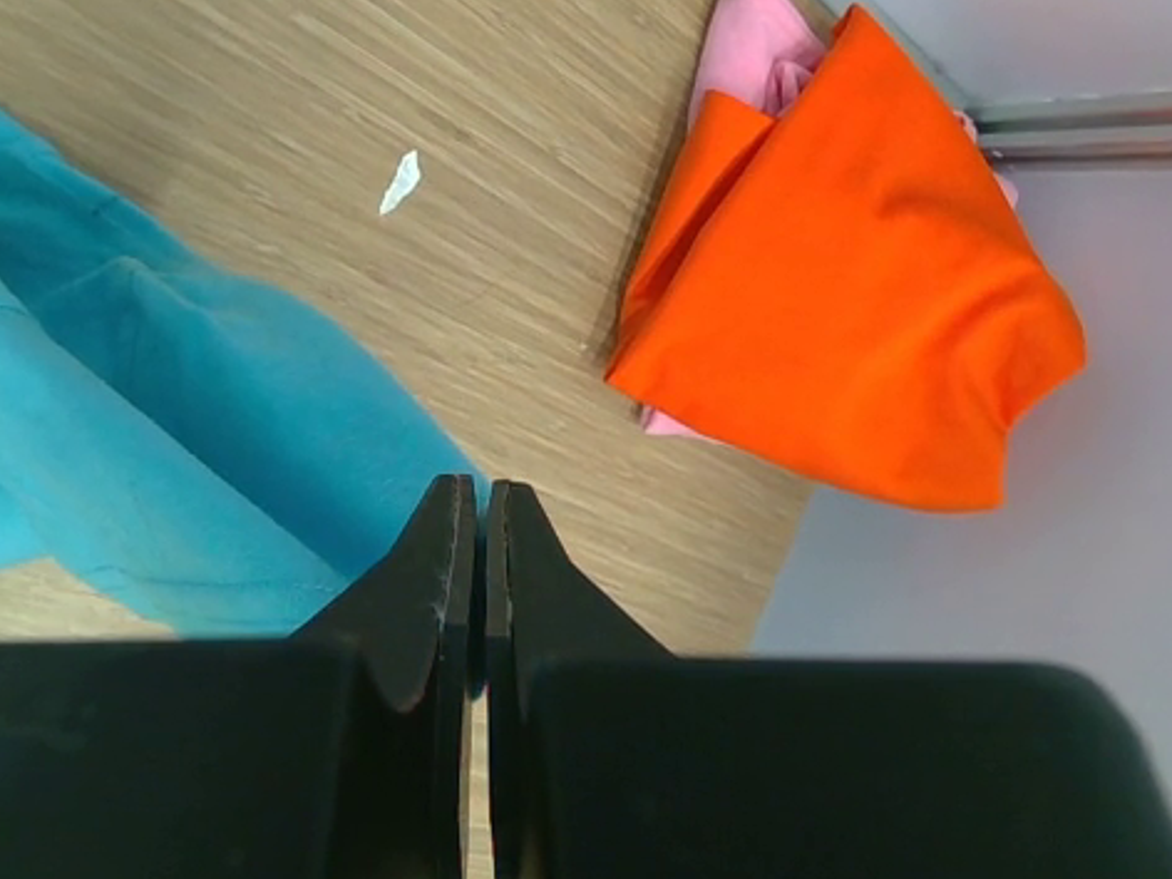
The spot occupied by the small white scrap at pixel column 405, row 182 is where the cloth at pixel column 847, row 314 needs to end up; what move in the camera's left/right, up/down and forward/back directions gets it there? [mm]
left 196 millimetres; up 51 millimetres; back 43 millimetres
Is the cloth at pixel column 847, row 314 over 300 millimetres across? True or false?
false
